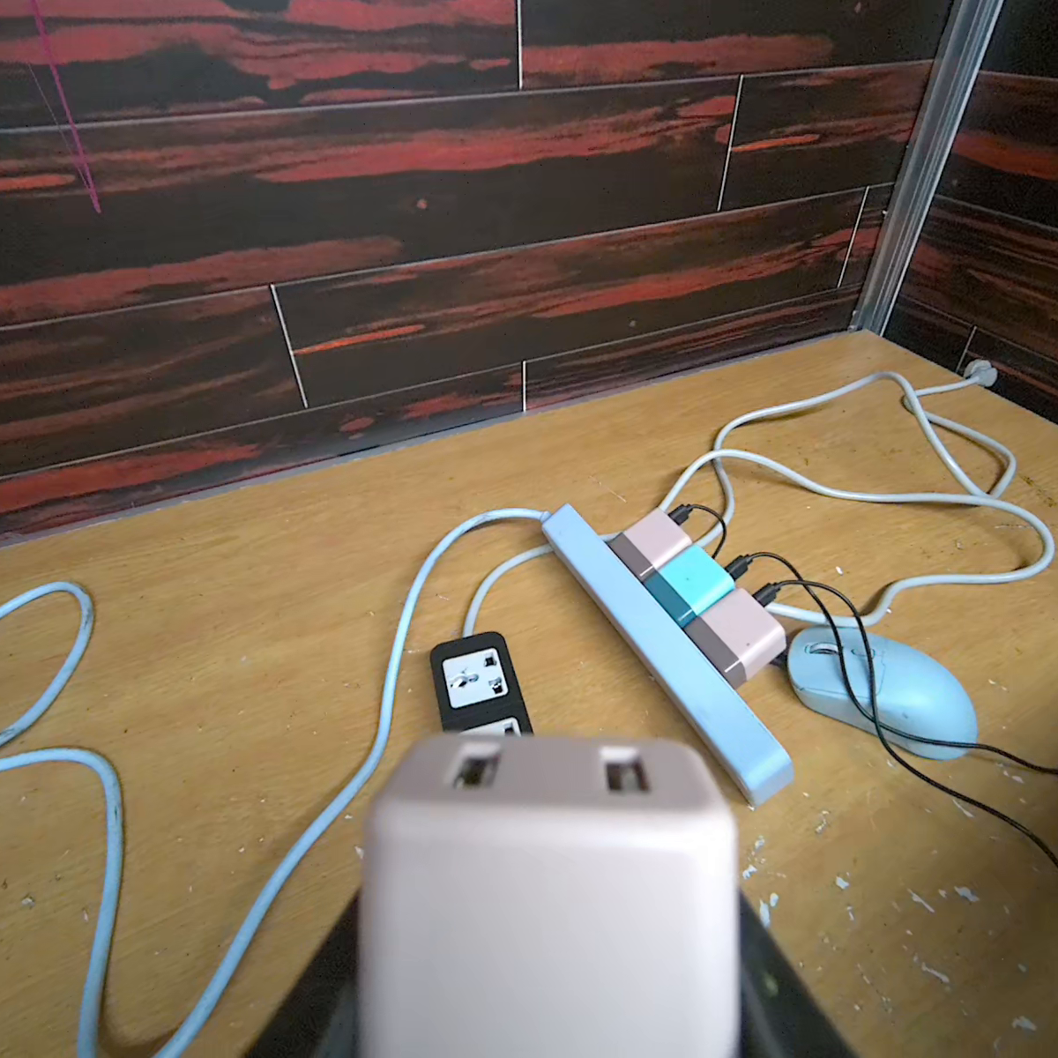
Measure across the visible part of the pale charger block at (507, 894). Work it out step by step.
Real span ~ 4.1 cm
Opposite edges: (361, 894), (739, 894)
Apparent span = 739 - 361 = 378 px
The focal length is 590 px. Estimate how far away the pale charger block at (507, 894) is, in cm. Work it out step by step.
Depth = focal length * real span / apparent span = 590 * 4.1 / 378 = 6.4 cm
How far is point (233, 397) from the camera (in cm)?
51.8
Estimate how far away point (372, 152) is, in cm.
45.9
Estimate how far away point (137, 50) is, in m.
0.372
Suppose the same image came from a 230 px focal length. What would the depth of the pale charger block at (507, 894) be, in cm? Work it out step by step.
Depth = focal length * real span / apparent span = 230 * 4.1 / 378 = 2.5 cm
